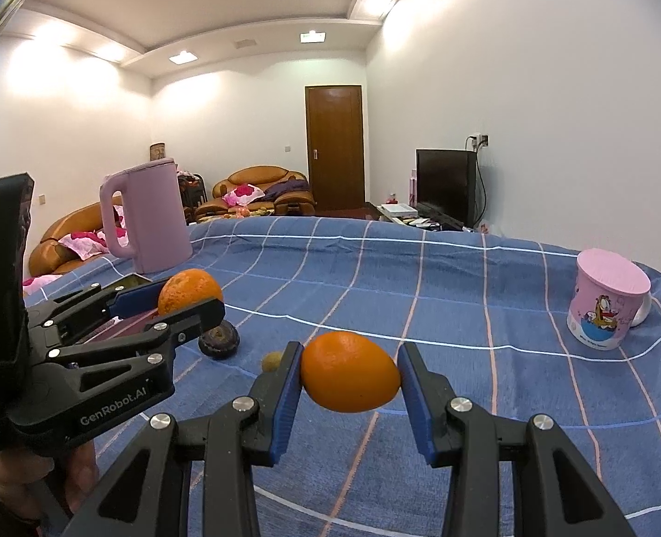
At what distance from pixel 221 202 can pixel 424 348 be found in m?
3.65

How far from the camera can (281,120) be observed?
3.90 meters

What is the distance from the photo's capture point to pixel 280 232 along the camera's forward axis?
48.7 centimetres

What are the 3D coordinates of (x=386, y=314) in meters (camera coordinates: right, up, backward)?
(0.062, -0.052, -0.312)

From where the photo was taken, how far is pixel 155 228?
473 mm

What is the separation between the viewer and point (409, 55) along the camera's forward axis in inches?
82.62

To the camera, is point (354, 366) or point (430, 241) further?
point (430, 241)

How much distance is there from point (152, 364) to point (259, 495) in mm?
108

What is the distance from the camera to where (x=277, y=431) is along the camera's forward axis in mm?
69

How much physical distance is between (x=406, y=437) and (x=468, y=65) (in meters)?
1.99

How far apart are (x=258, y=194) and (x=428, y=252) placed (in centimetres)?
337.0

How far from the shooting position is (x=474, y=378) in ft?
0.66

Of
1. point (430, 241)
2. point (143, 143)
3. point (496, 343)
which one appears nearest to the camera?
point (496, 343)

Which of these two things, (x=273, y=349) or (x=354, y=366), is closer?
(x=354, y=366)

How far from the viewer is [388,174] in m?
3.40

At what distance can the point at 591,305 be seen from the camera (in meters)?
0.20

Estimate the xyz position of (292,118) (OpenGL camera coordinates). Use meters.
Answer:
(-0.609, 2.296, -3.905)

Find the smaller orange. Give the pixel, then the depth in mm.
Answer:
(349,373), 98 mm
